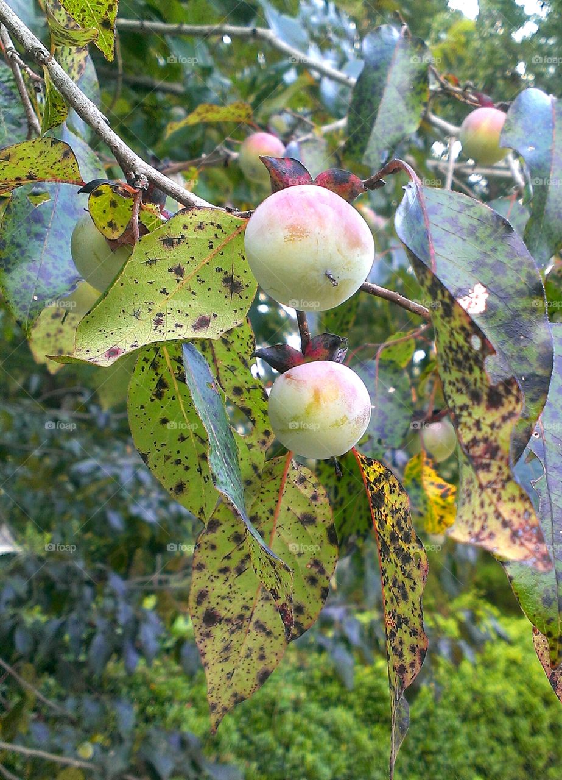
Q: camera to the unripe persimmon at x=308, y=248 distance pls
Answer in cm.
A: around 21.7 cm
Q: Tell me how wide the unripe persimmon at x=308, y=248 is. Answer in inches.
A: around 1.4 in
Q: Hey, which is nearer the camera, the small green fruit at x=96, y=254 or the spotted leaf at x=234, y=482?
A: the spotted leaf
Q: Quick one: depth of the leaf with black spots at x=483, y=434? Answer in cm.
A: around 18.0 cm
